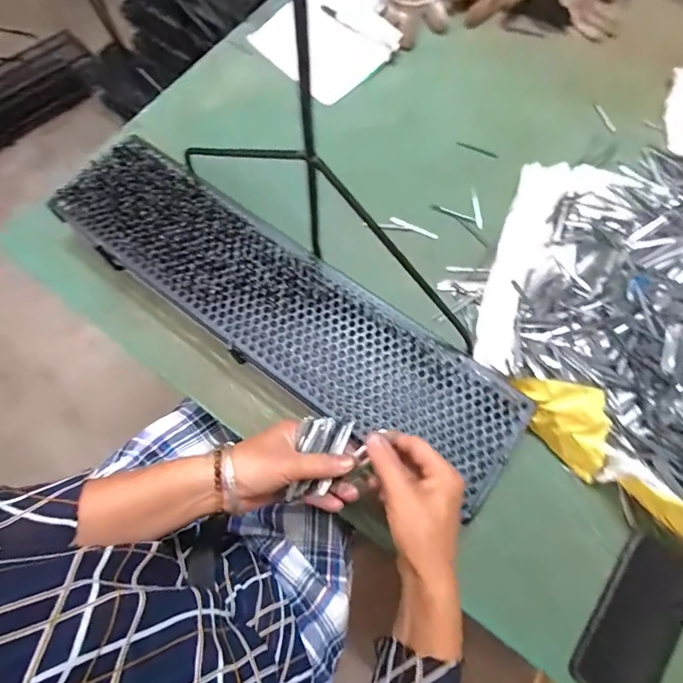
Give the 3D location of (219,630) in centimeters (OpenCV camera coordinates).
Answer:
(-9.2, 21.7, 30.9)

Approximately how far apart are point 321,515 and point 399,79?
68.1 centimetres

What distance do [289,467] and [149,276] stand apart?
284mm

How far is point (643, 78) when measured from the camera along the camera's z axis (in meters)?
0.678

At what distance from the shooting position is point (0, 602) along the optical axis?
0.748ft

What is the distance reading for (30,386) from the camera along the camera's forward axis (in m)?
1.164

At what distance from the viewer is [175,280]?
0.471 meters

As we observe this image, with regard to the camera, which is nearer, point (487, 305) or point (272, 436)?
point (272, 436)

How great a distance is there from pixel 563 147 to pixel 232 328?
62.2 centimetres

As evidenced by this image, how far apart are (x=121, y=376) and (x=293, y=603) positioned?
1007mm

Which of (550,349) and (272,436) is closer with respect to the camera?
(272,436)

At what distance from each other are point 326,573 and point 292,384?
0.221 metres

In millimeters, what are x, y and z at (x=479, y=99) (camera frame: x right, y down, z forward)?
(232, -408, 691)

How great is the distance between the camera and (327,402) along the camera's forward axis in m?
0.432

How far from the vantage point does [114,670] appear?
238 millimetres

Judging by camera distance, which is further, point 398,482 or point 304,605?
point 304,605

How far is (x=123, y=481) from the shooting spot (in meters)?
0.339

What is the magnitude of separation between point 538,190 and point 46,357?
4.239ft

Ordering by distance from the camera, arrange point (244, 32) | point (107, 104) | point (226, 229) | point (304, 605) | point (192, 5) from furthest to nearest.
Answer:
point (107, 104), point (192, 5), point (244, 32), point (226, 229), point (304, 605)

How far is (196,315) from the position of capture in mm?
467

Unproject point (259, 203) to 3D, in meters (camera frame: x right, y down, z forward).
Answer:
(-0.119, -0.201, 0.598)

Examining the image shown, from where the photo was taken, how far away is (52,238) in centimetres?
53.3

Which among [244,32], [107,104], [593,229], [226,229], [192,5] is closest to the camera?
[226,229]
